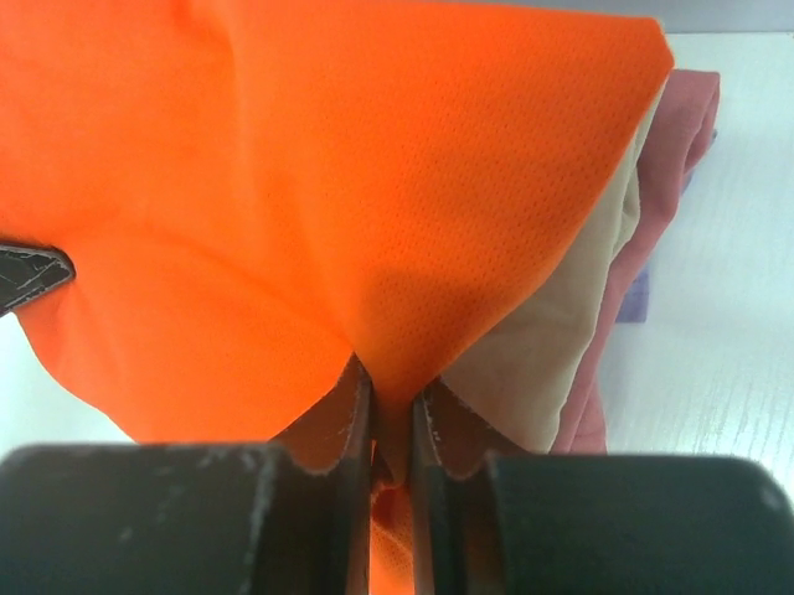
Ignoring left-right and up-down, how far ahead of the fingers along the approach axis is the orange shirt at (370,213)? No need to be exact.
0.01 metres
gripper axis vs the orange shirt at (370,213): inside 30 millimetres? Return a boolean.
false
